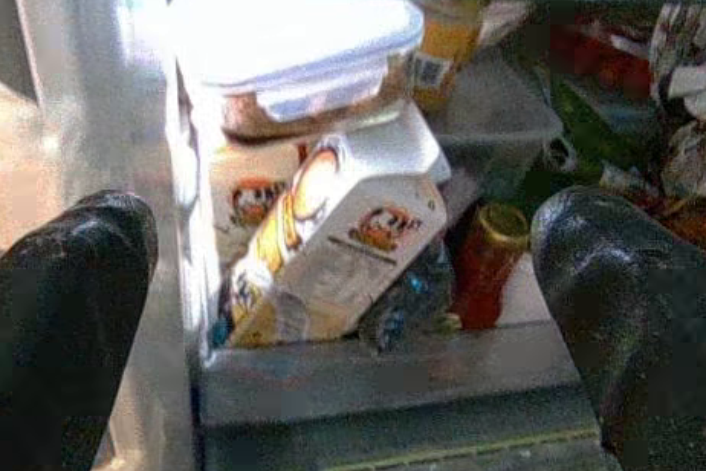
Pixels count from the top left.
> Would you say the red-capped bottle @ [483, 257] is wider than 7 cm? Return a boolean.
False
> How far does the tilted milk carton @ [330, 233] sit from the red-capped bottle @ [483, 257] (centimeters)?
12.0 cm.
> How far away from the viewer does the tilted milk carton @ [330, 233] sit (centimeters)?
36.5 cm.
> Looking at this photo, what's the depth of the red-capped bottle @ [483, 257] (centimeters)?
42.0 cm.
